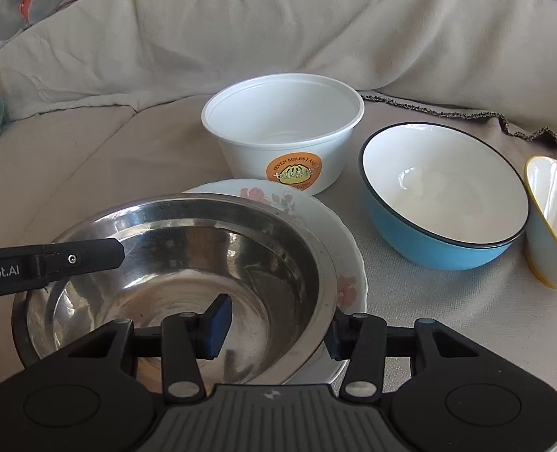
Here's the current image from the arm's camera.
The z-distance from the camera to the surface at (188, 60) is 489 mm.
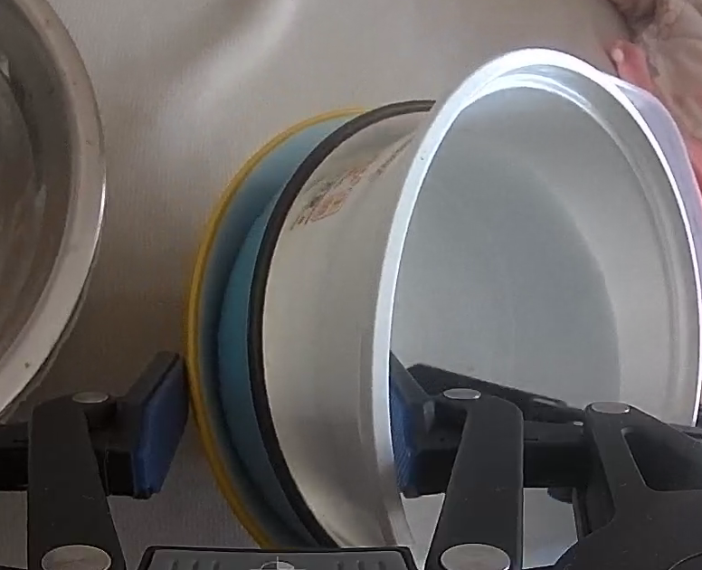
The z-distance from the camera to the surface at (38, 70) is 166 mm.
